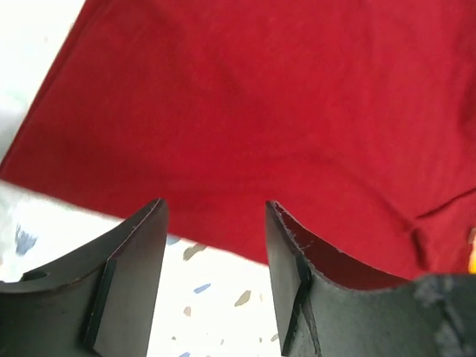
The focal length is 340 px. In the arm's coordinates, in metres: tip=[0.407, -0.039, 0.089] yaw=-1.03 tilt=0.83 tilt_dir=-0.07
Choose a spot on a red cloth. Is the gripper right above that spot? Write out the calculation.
Red cloth: at (323, 77)
Going straight down, the gripper lands at: (152, 168)
Gap right in the image: about 0.152 m
Gap up in the image: about 0.059 m
Image right, in the arm's axes = (cos(yaw), sin(yaw)) = (cos(-1.03), sin(-1.03)) = (0.515, -0.857)
Image up, in the arm's axes = (-sin(yaw), cos(yaw)) = (0.857, 0.515)
Move = gap right * image right + gap up * image up = 0.152 * (0.515, -0.857) + 0.059 * (0.857, 0.515) = (0.129, -0.100) m
New position = tip + move = (0.407, -0.039) + (0.129, -0.100) = (0.536, -0.139) m
Length of the move = sqrt(0.129^2 + (-0.100)^2) = 0.163 m
Lined up (within 0.02 m)? 0.163 >= 0.02, so no
